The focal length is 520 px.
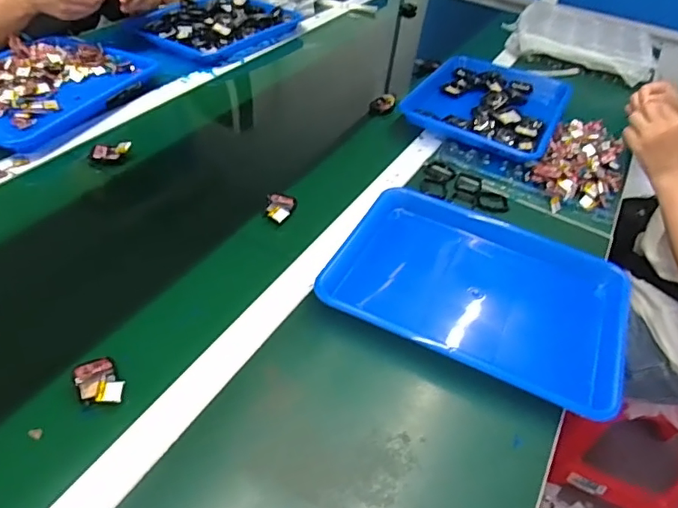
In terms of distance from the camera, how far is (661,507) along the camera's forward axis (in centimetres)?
103.8

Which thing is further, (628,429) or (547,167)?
(628,429)

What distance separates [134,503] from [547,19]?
131.2 cm

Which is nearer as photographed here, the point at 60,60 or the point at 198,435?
the point at 198,435

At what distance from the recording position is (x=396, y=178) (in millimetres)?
785

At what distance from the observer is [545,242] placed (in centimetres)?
66.7

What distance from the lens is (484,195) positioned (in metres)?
0.768

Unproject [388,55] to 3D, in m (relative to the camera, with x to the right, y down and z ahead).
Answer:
(0.156, -0.624, 1.651)

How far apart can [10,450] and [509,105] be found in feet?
2.875

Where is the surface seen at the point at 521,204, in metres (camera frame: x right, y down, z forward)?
(0.273, -0.073, 0.770)

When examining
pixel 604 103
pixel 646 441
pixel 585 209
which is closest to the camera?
pixel 585 209

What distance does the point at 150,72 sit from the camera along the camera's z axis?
3.005 ft

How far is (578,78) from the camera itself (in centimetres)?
116.8

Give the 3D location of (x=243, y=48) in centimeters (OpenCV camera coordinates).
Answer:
(-19.1, -41.0, 105.0)

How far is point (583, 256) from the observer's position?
0.637 metres

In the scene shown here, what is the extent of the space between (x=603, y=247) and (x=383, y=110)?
0.434 m

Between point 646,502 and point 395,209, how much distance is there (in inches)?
34.04

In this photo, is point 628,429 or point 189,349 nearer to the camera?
point 189,349

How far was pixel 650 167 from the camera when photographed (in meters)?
0.771

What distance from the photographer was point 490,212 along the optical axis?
0.747 meters

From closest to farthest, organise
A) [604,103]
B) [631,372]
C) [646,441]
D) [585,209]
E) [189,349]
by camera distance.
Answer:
[189,349]
[585,209]
[631,372]
[604,103]
[646,441]

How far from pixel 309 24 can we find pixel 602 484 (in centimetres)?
121.3

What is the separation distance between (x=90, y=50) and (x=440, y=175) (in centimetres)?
64.8
